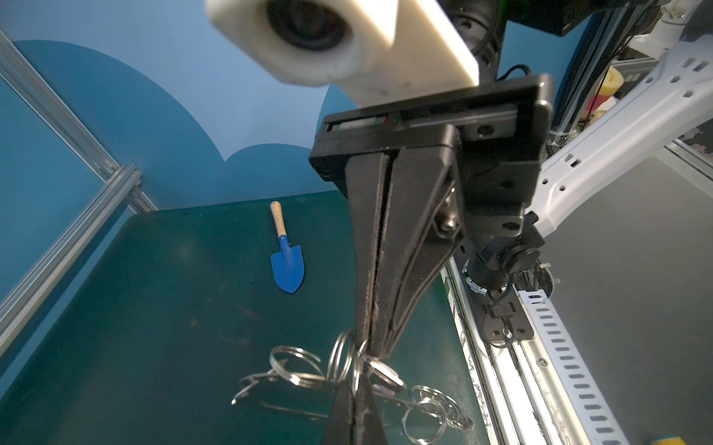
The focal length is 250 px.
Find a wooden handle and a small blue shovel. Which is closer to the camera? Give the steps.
Wooden handle: at (276, 207), depth ≈ 53.2 cm
Small blue shovel: at (288, 263), depth ≈ 47.1 cm
Depths: 47.1 < 53.2
Closer: small blue shovel
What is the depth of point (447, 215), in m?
0.11
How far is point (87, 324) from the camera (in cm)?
44.2
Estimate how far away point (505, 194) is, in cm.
11.2
